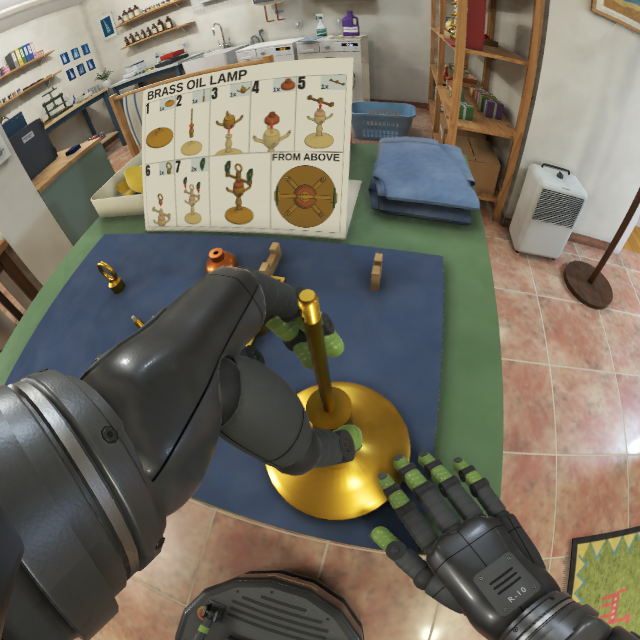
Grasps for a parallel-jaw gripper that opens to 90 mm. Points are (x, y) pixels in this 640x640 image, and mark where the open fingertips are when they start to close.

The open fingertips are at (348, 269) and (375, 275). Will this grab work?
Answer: No

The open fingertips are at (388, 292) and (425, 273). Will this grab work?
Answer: No

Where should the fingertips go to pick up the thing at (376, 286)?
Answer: [[364, 275], [387, 278]]

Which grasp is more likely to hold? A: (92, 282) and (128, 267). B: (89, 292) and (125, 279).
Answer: A

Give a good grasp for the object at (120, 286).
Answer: [[105, 286], [112, 265]]

